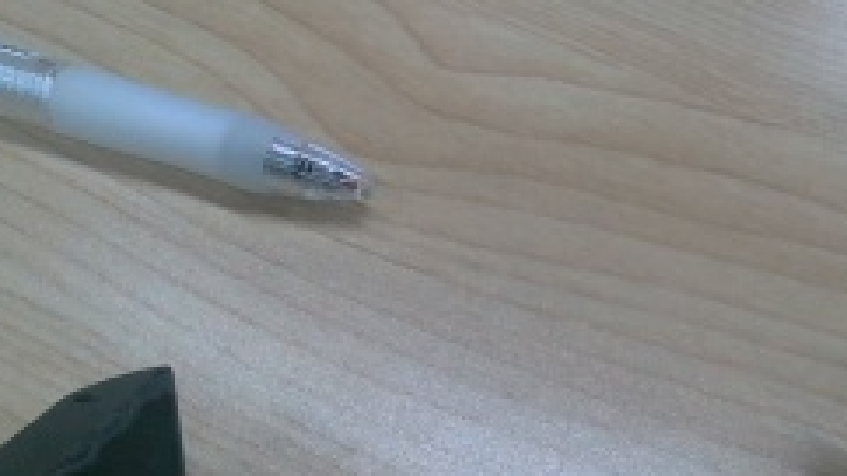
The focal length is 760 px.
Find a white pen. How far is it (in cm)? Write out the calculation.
Pixel: (82, 103)
Opposite edges: (35, 125), (52, 61)
Size in pixels = √((52 − 35)² + (125 − 61)²) = 66 px
Physical size ≈ 1.1 cm
Distance from the camera = focal length × physical size ÷ size in pixels = 760 × 1.1 ÷ 66 = 12.7 cm
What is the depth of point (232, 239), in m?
0.121
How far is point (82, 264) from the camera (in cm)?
11.9
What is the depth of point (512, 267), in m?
0.118
